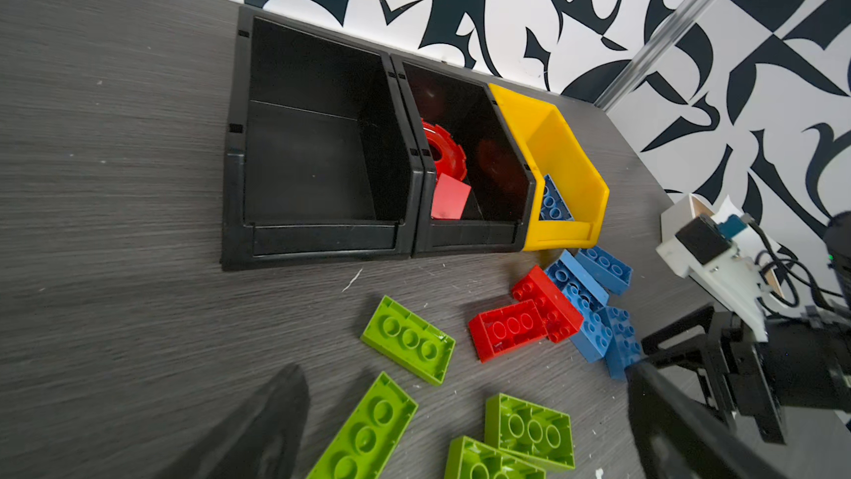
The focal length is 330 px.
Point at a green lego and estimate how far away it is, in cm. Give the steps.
Pixel: (367, 431)
Edge pixels: (340, 429), (387, 462)
Apparent size = √((387 - 340)² + (462 - 429)²) = 57 px
Real size ≈ 3.3 cm
Depth = focal length × real size / apparent size = 330 × 3.3 / 57 = 19.1 cm
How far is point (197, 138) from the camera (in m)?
0.266
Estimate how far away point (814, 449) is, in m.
0.426
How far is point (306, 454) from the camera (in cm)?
18.6
